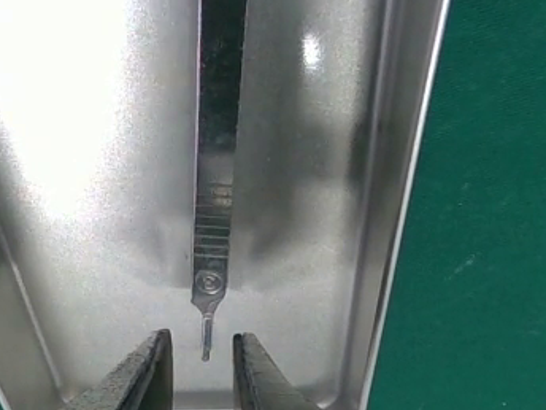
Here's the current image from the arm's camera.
The surface at x=499, y=210 sits 149 mm from the camera.
Of the pair the surface at x=108, y=296 and the surface at x=400, y=393, the one farther out is the surface at x=400, y=393.
The surface at x=113, y=107 sits 128 mm from the camera.
